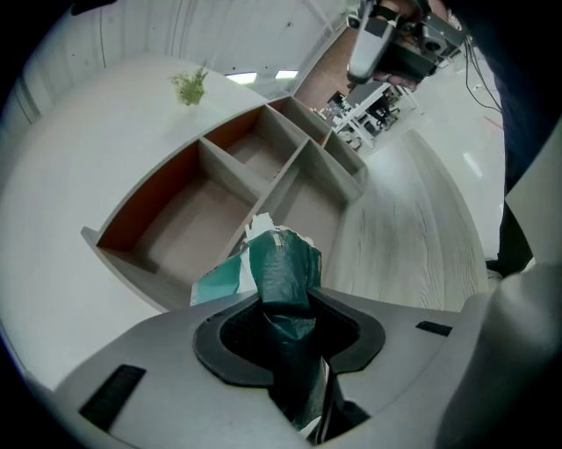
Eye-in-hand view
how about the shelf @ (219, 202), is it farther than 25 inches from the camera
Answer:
no
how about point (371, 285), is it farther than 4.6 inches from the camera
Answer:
yes
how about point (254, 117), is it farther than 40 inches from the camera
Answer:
no
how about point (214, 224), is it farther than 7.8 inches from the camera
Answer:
yes
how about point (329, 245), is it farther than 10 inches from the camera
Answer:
yes
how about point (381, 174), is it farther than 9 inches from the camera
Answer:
yes
